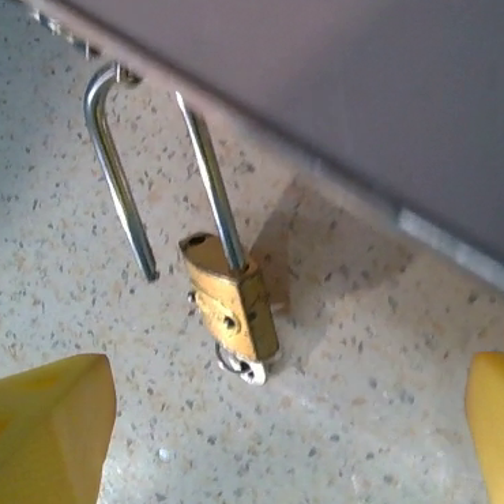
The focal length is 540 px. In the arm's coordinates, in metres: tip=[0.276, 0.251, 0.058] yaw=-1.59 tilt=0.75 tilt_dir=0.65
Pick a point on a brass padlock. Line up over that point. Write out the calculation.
Brass padlock: at (233, 307)
Where the gripper would land: (382, 336)
Offset right in the image ~ -0.031 m
Offset up in the image ~ 0.008 m
Image right, in the arm's axes = (cos(yaw), sin(yaw)) = (cos(-1.59), sin(-1.59)) = (-0.019, -1.000)
Image up, in the arm's axes = (-sin(yaw), cos(yaw)) = (1.000, -0.019)
Move = offset right * image right + offset up * image up = -0.031 * (-0.019, -1.000) + 0.008 * (1.000, -0.019) = (0.009, 0.031) m
Goal = tip + move = (0.276, 0.251) + (0.009, 0.031) = (0.285, 0.282) m
Distance to move = sqrt(0.009**2 + 0.031**2) = 0.032 m
Lined up before the move (within 0.02 m)? 0.032 >= 0.02, so no
